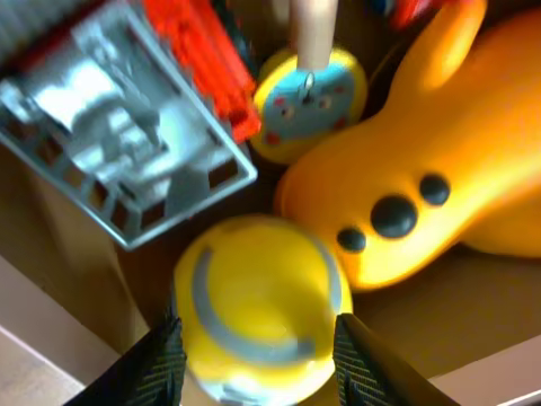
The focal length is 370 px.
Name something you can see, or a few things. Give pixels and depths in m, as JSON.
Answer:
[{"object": "cardboard floor", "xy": [442, 296], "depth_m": 0.124}, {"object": "yellow toy", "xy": [260, 296], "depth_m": 0.093}, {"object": "orange toy", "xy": [476, 169], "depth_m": 0.110}]

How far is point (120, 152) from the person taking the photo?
7.6 cm

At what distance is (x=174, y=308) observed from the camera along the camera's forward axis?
0.096m

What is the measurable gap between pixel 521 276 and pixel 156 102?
122 millimetres

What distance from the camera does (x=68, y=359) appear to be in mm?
77

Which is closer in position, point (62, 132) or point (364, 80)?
point (62, 132)

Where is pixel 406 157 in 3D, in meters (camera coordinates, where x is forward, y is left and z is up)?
(0.111, -0.041, 0.014)

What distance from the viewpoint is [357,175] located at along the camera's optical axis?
0.109 meters

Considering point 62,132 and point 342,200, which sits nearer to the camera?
point 62,132

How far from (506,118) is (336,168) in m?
0.052

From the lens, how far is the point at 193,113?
0.241ft

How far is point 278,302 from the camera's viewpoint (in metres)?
0.093

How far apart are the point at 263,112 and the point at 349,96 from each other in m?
0.031

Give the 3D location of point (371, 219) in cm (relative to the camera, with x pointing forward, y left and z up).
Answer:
(10.5, -2.9, -0.5)

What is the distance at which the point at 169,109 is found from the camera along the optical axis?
0.239ft

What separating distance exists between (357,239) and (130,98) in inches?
2.77

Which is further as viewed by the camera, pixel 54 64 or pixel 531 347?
pixel 531 347

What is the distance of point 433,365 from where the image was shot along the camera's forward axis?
106 mm
